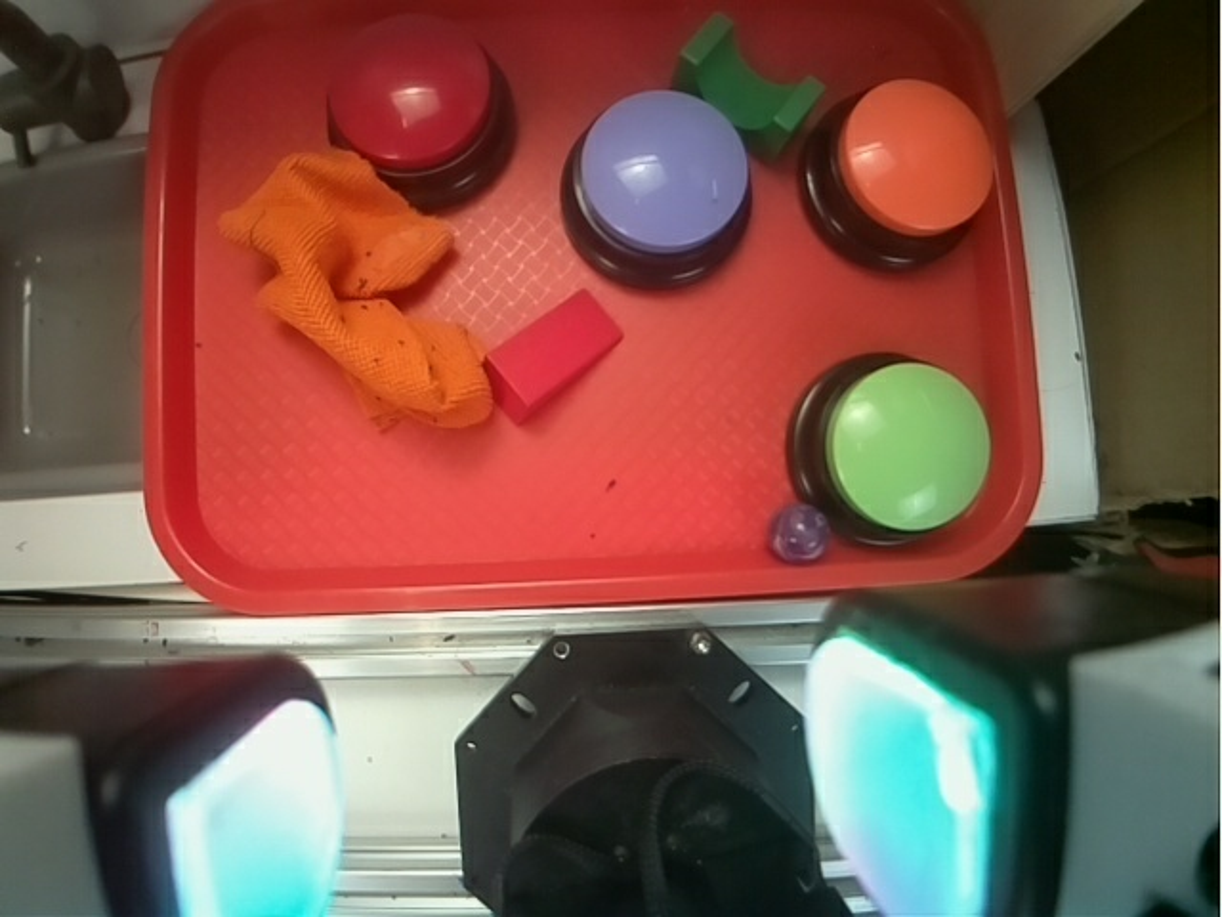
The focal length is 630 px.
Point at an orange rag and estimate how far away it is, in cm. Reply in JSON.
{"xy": [354, 285], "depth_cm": 26.3}
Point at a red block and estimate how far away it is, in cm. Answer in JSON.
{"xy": [552, 354], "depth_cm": 27.0}
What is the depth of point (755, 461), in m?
0.288
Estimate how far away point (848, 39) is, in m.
0.298
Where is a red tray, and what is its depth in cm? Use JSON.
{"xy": [231, 535], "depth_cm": 28.1}
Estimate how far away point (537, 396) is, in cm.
26.4
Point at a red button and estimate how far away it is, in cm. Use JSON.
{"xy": [411, 98], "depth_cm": 25.4}
